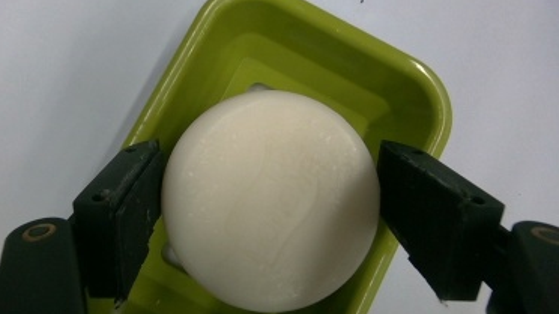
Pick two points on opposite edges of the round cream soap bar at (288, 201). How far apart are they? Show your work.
Real size ~ 5.3 cm
Edges: (163, 201), (377, 201)
Size in pixels = 377 - 163 = 214 px
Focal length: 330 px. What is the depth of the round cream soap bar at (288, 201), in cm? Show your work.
Distance from the camera = focal length * real size / size in pixels = 330 * 5.3 / 214 = 8.2 cm
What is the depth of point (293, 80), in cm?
13.5
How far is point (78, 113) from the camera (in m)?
0.141
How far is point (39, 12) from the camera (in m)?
0.146
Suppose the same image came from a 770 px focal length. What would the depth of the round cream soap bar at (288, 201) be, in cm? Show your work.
Distance from the camera = focal length * real size / size in pixels = 770 * 5.3 / 214 = 19.1 cm
